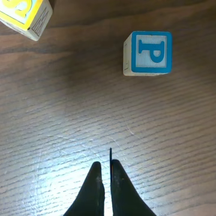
**Verify: the surface at (177,120) has smaller depth from the camera than the yellow cube at (20,14).
a) Yes
b) No**
b)

**How far would I have to move to get from the yellow cube at (20,14) to the surface at (191,11) in a straight line?
a) 3.6 cm
b) 14.2 cm
c) 7.1 cm**
b)

**What's the camera's distance to the surface at (45,64)?
a) 28.8 cm
b) 16.2 cm
c) 51.3 cm
d) 9.1 cm**
b)

**Compute the depth of the surface at (120,109) in camera coordinates.
a) 17.2 cm
b) 31.8 cm
c) 58.8 cm**
a)

**What's the distance from my viewpoint to the surface at (162,10)?
a) 16.9 cm
b) 23.8 cm**
a)

**distance from camera to the surface at (215,132)?
a) 150.3 cm
b) 37.0 cm
c) 74.6 cm
d) 18.3 cm**
d)

**I'd like the distance from the camera to the surface at (81,23).
a) 16.2 cm
b) 65.3 cm
c) 41.1 cm
d) 25.8 cm**
a)

